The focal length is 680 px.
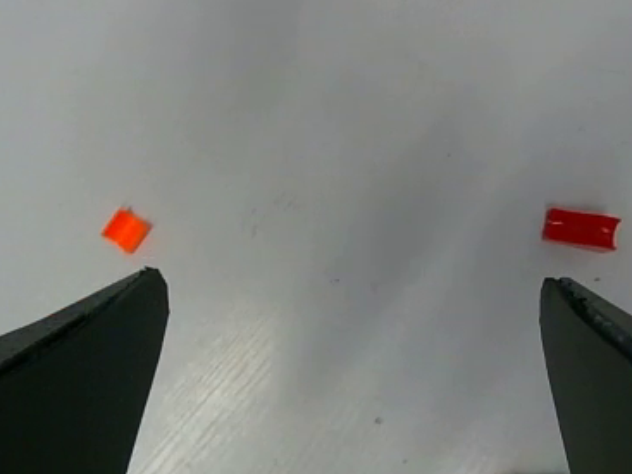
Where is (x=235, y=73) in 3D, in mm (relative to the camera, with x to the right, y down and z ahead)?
(-41, -84, 347)

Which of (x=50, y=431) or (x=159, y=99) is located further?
(x=159, y=99)

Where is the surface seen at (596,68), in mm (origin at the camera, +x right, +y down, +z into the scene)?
(147, -88, 337)

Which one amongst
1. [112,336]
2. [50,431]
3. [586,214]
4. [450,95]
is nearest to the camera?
[50,431]

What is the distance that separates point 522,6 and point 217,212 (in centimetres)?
19.2

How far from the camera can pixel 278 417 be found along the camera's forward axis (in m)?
0.330

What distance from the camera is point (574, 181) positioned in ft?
1.091

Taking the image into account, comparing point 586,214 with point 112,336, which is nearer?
point 112,336

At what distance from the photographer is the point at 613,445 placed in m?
0.103

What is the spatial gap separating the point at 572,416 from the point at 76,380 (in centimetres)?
8.9

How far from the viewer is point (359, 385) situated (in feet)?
1.080

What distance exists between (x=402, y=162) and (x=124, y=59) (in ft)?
0.497

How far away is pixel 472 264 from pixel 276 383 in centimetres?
11.2

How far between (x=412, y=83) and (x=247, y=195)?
0.102m

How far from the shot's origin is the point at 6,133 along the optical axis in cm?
35.0

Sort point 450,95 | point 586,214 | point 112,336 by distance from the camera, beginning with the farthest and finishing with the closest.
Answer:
point 450,95, point 586,214, point 112,336

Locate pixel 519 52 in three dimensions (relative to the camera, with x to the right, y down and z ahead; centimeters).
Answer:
(10.6, -9.6, 34.0)

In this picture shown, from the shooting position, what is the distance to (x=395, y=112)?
34.1 centimetres

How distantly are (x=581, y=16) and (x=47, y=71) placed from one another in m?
0.279

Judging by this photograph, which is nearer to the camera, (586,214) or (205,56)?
(586,214)

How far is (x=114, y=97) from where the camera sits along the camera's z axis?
34.9 cm

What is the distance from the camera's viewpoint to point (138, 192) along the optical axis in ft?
1.129

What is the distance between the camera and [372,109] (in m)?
0.342
